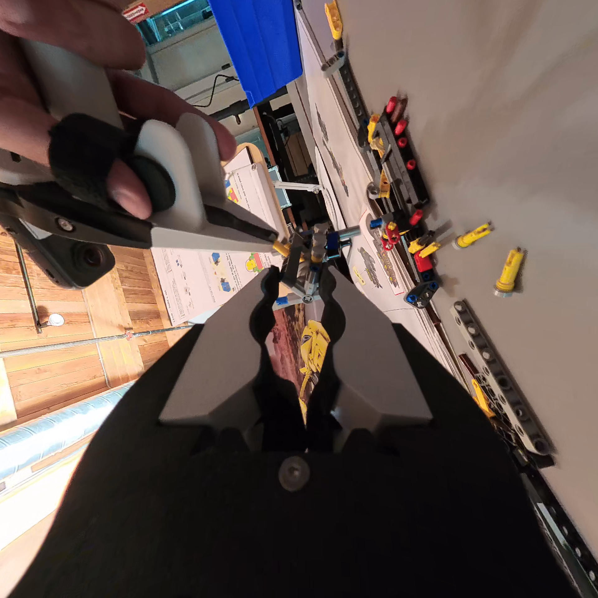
What margin of depth does the blue bin at pixel (x=262, y=42) have over point (x=555, y=330) in centimeters? No need to be exact. Write numbers in words. twenty-six centimetres
What margin of depth does point (x=41, y=314) have over point (x=18, y=536) in centimeters? No need to be exact. Write numbers in words. one hundred two centimetres
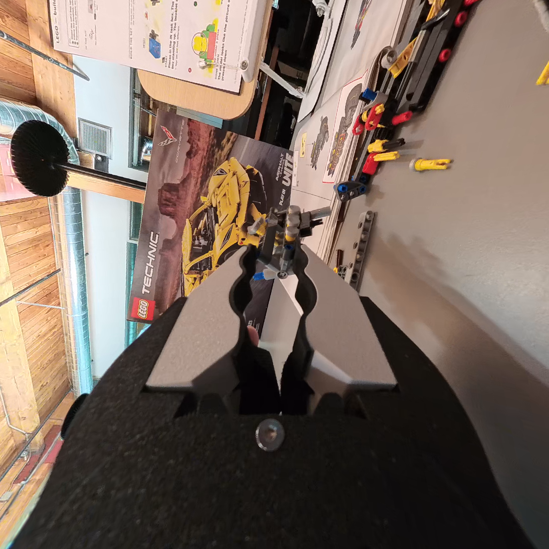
What margin of depth does point (x=42, y=250) have over point (x=294, y=142) in centimeters? No need to be exact. Write numbers in words. two hundred ninety-three centimetres
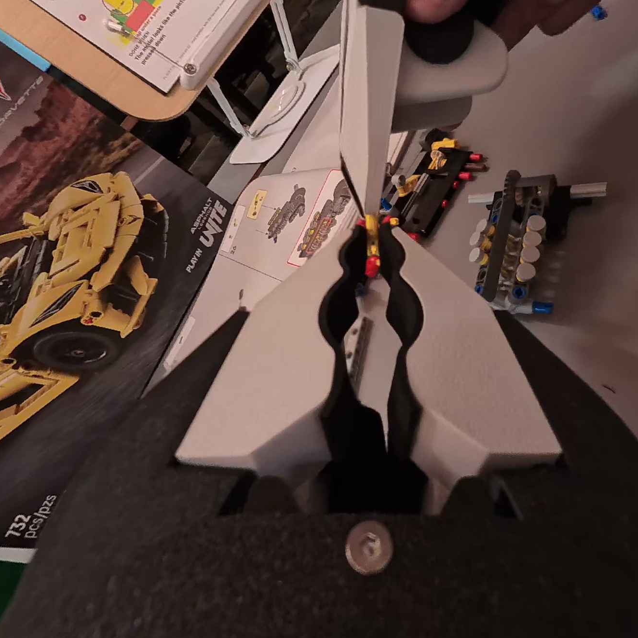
What margin of depth does point (x=218, y=115) have over point (x=19, y=413) in centimeters? No need to be exact. Write numbers in words. two hundred forty centimetres
